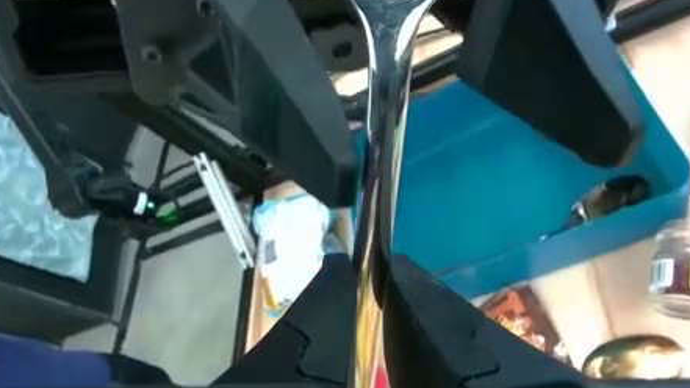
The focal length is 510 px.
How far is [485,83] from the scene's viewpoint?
0.144 meters

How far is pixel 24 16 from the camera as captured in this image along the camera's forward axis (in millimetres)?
122

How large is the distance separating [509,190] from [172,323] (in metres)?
1.925

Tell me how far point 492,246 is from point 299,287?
0.193 m

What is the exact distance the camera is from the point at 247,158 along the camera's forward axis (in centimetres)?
64.0

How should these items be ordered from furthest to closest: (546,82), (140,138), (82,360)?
(140,138) → (82,360) → (546,82)

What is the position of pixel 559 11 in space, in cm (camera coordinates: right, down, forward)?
(4.6, -3.9, 11.1)

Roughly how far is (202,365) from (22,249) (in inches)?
38.41

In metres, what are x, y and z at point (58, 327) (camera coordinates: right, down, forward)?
(-1.348, 0.630, 2.338)

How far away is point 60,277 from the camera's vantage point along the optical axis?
2.211 meters

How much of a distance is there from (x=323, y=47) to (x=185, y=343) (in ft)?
6.674

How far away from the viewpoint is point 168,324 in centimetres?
210.8

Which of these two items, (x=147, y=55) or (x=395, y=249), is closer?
(x=147, y=55)

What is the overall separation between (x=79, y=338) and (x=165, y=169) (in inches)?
37.33

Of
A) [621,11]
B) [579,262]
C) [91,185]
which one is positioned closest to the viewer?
[579,262]

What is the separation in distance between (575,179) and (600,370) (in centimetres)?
15.7

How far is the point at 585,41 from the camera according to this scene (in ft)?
0.353

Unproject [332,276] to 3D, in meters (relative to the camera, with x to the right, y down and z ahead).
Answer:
(-0.002, 0.015, 0.093)

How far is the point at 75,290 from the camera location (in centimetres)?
224.4

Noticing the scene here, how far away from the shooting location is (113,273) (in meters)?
2.462

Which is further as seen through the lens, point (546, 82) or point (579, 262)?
point (579, 262)

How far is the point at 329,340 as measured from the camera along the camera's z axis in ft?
0.228
